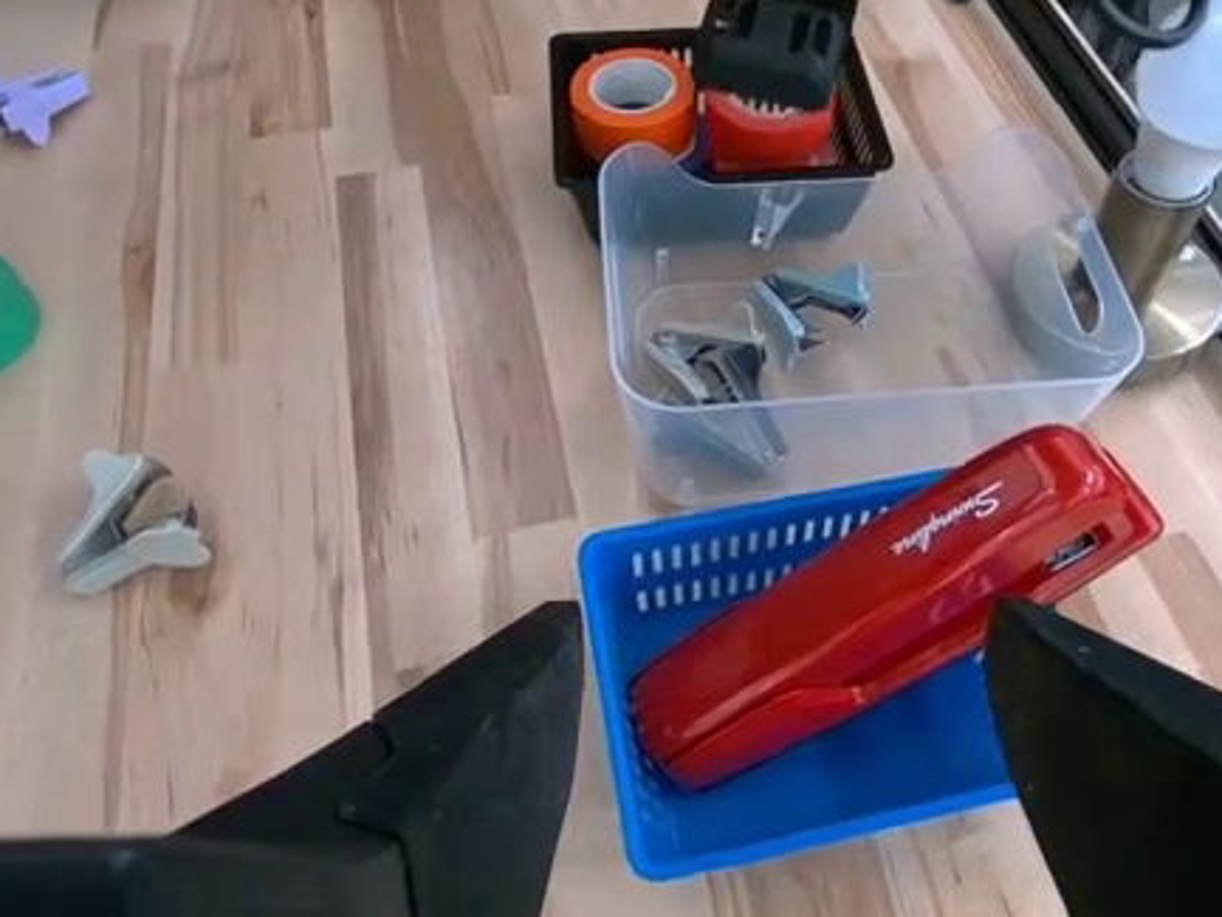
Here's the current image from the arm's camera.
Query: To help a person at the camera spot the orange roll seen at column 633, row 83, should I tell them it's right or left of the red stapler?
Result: Left.
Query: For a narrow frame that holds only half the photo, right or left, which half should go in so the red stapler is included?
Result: Right.
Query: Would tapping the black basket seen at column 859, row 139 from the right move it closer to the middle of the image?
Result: Yes.
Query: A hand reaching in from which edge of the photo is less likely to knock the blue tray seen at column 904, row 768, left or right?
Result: Left.
